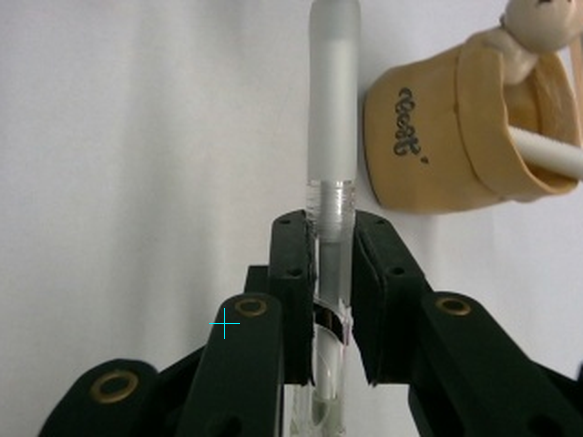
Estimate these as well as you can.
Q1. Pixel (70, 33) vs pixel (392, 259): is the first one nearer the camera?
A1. No.

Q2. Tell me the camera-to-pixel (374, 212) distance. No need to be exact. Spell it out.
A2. Eight inches.

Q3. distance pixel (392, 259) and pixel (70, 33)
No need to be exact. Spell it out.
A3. Five inches.

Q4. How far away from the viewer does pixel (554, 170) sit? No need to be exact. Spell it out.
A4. Seven inches.

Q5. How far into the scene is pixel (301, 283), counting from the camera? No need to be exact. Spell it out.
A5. Three inches.

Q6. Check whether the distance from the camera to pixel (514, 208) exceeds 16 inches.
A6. No.

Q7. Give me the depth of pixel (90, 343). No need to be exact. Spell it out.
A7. Five inches.

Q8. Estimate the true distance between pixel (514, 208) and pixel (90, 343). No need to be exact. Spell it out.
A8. Eleven inches.

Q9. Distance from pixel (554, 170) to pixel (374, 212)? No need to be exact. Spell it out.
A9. Three inches.

